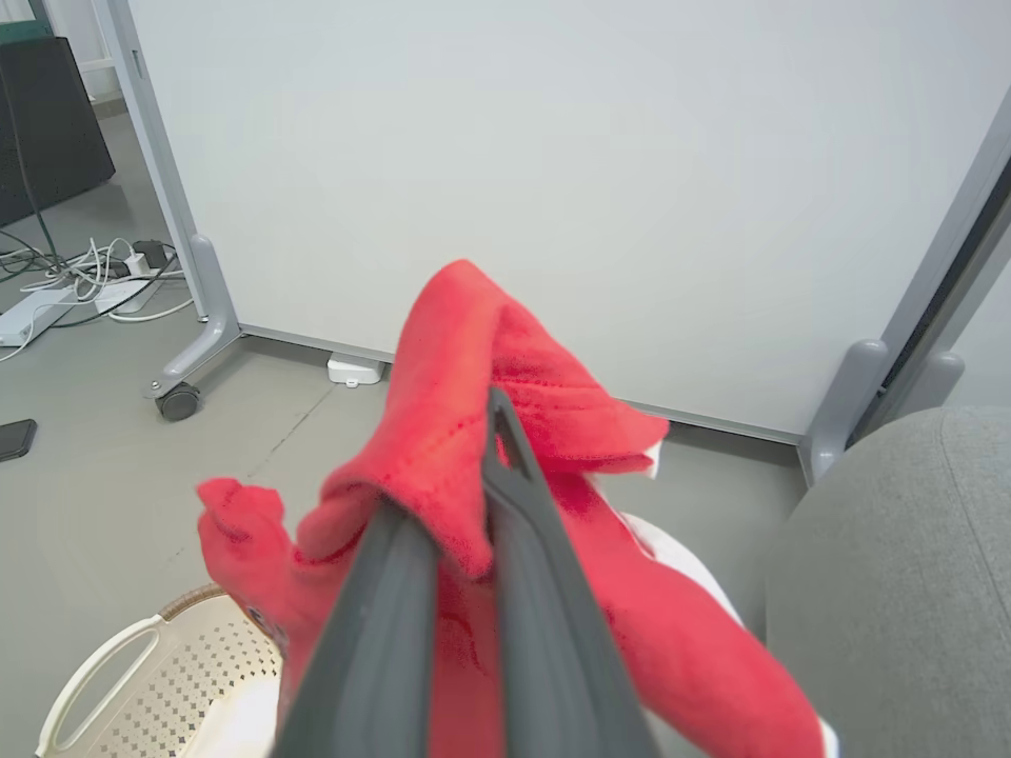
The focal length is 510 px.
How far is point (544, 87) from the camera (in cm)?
53.9
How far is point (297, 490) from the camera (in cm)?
71.9
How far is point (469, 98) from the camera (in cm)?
56.9
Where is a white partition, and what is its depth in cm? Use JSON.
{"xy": [538, 159], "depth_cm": 58.5}
